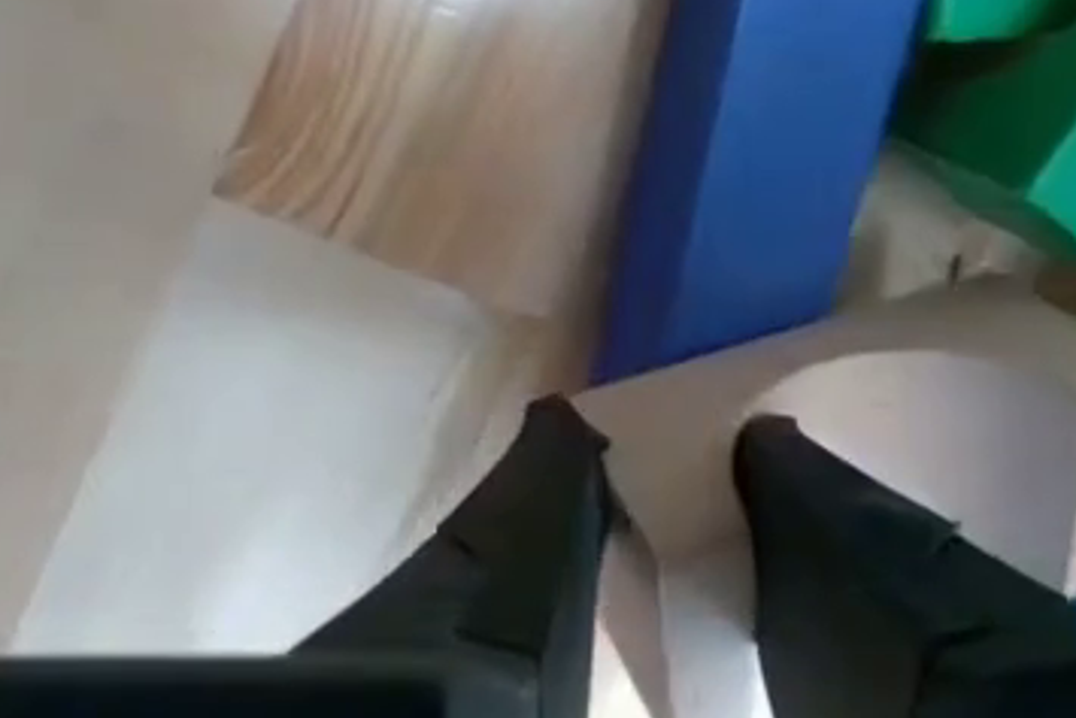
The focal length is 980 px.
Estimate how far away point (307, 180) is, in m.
0.108
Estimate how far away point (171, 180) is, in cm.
10.3
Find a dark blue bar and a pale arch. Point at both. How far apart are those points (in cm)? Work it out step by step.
Dark blue bar: at (756, 128), depth ≈ 10.9 cm
Pale arch: at (968, 446), depth ≈ 11.5 cm
Gap in the image plane ≈ 4.5 cm
Depth gap = 11.5 - 10.9 = 0.6 cm
Straight-line distance = √(gap in the image plane² + depth gap²) = √(4.5² + 0.6²) = 4.5 cm
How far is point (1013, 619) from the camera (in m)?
0.062
